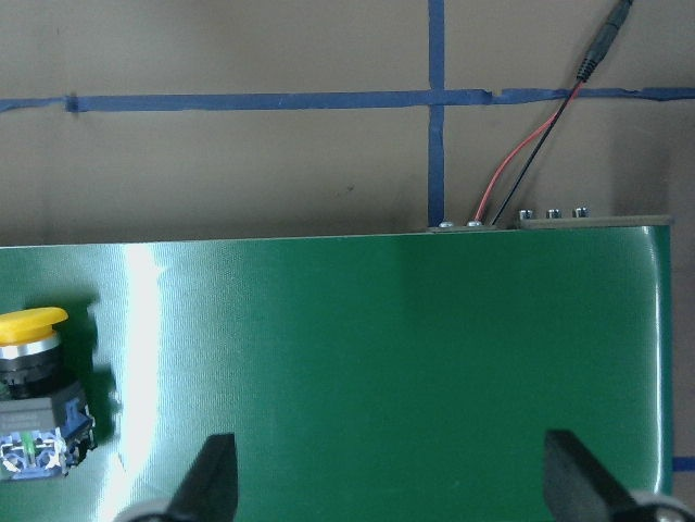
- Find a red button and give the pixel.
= Not found.
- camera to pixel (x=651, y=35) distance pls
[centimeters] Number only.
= 32.1
